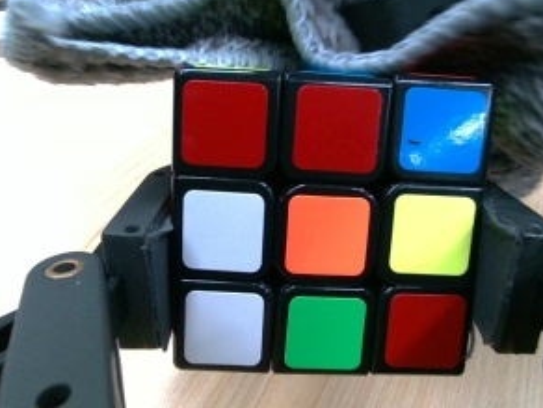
<question>How wide does the hand have to open to take the colour puzzle cube?
[1] 6 cm [2] 11 cm</question>
<answer>[1] 6 cm</answer>
<question>Distance of the colour puzzle cube from the lens?
[1] 33 cm [2] 17 cm [3] 4 cm [4] 8 cm</question>
<answer>[4] 8 cm</answer>
